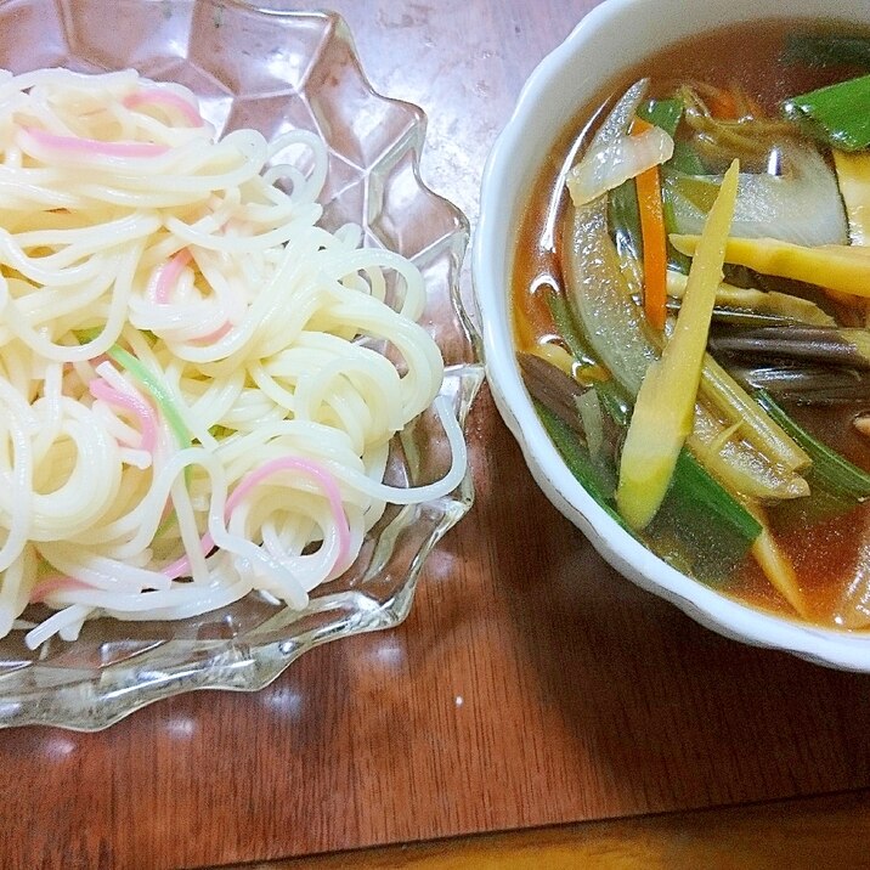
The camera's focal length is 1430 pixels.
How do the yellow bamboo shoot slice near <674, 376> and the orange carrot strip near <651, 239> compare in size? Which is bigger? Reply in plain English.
Probably the yellow bamboo shoot slice.

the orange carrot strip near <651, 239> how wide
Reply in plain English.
0.4 centimetres wide.

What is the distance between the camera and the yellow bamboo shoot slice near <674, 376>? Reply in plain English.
The depth is 28.0 centimetres.

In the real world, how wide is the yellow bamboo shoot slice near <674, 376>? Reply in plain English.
It measures about 1.0 centimetres.

